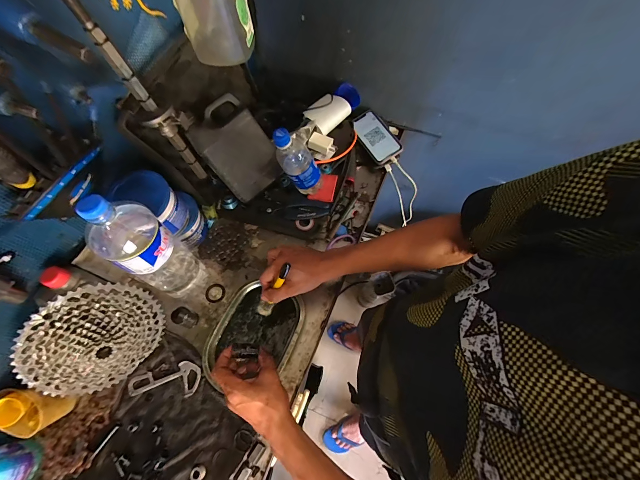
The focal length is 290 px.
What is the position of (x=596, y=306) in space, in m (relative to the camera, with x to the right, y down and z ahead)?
(0.176, 0.042, 0.182)

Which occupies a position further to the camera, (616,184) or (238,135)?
(238,135)

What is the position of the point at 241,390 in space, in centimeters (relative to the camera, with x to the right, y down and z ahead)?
(-11.0, 21.1, 40.3)

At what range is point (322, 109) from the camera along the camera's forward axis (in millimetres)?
688

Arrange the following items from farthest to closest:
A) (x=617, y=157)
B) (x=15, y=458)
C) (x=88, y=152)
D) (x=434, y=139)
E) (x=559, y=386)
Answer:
(x=434, y=139), (x=15, y=458), (x=88, y=152), (x=617, y=157), (x=559, y=386)

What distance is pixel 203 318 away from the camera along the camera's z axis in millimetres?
595

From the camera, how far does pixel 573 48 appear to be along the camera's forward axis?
0.550 meters

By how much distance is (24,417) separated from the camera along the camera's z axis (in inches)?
17.16

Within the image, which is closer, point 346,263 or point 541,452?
point 541,452

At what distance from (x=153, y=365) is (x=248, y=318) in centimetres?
19.0

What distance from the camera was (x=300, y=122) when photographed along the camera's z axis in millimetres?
692

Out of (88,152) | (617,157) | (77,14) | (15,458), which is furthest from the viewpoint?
(15,458)

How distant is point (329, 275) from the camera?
1.595 ft

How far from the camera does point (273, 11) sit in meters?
0.681

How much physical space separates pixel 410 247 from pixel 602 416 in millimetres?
316

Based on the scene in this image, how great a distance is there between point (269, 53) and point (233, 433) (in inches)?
35.37

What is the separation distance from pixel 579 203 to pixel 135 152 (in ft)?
1.990

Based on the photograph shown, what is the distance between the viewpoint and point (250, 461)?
1.551 ft

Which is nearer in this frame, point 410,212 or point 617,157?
point 617,157

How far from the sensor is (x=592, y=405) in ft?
0.548

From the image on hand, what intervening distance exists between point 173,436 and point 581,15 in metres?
1.009

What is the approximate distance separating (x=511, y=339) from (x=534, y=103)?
67.0 cm

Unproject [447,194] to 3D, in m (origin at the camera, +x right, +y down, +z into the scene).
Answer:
(0.410, -0.148, 0.922)
